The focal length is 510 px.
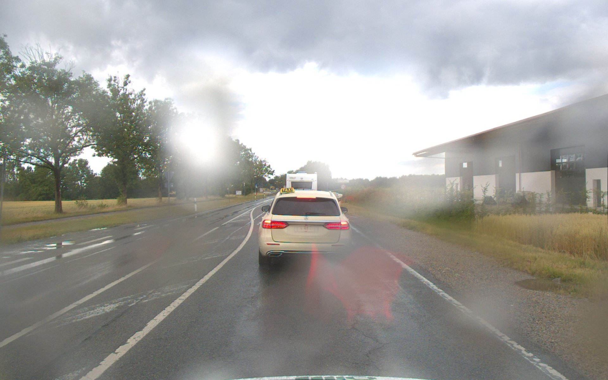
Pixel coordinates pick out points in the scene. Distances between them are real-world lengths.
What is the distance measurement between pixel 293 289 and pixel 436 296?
274 centimetres

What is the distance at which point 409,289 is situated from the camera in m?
8.01

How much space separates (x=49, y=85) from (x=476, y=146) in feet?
173

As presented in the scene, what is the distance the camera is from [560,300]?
7.60 m

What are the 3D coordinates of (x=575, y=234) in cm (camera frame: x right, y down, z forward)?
(729, 123, 1397)

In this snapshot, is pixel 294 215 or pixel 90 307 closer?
pixel 90 307

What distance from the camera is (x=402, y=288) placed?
7898 mm

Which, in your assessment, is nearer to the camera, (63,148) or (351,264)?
(351,264)

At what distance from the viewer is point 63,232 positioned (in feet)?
70.7

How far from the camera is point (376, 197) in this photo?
51.9 m

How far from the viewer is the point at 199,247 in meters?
13.3

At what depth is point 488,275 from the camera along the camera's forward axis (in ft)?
33.6

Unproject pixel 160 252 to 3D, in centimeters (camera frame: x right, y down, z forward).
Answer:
(-363, 153, 1245)

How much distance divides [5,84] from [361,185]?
46.0m

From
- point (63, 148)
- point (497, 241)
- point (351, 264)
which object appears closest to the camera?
point (351, 264)

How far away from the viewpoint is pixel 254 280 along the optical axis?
8664mm

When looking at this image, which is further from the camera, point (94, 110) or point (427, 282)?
point (94, 110)

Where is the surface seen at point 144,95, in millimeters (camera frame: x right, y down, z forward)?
(-15914, -8452, 49443)

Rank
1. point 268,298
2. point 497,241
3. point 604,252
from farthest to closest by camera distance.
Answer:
1. point 497,241
2. point 604,252
3. point 268,298

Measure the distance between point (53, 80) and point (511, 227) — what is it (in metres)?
32.3

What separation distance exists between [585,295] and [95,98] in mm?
35720

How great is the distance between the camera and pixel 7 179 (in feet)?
59.2

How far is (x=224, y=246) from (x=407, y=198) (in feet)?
85.4
